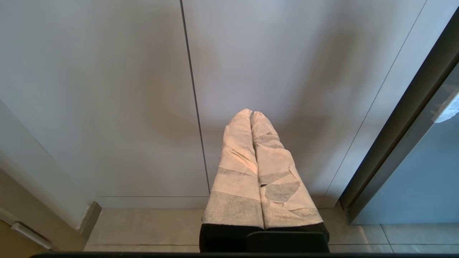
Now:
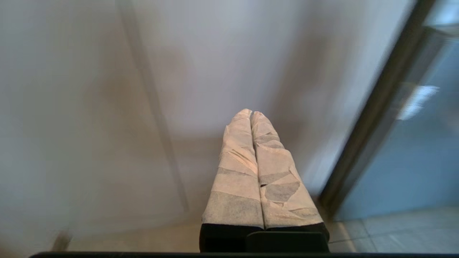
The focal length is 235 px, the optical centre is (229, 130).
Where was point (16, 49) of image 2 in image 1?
[77, 29]
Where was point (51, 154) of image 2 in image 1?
[94, 127]
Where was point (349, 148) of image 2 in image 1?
[376, 149]
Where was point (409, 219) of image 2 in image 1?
[436, 231]
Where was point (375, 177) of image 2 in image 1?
[402, 182]
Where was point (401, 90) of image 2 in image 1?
[440, 92]
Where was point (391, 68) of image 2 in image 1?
[431, 68]
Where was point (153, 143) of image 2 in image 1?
[184, 125]
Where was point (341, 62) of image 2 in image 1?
[377, 59]
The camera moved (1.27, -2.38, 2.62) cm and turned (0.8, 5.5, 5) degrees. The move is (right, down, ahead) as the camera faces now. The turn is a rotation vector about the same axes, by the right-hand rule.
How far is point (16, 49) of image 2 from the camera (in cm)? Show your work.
Same point in image 1: (77, 29)
Lens distortion: small
Corrected for the turn = (77, 29) rotated by (-0.8, -5.5, -5) degrees = (35, 41)
Shift in x = 35 - 16 = 19 px
Pixels from centre = 35 - 229 = -194 px
Depth = (focal length · move right - pixels from centre · move ahead) / shift = (235 · 1.27 - (-194) · 2.62) / 19 = (298.45 - (-508.28)) / 19 = 806.73 / 19 = 42.5 cm
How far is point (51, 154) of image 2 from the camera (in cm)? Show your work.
Same point in image 1: (94, 127)
Lens distortion: small
Corrected for the turn = (94, 127) rotated by (-0.8, -5.5, -5) degrees = (63, 144)
Shift in x = 63 - 51 = 12 px
Pixels from centre = 63 - 229 = -166 px
Depth = (focal length · move right - pixels from centre · move ahead) / shift = (235 · 1.27 - (-166) · 2.62) / 12 = (298.45 - (-434.92)) / 12 = 733.37 / 12 = 61.1 cm
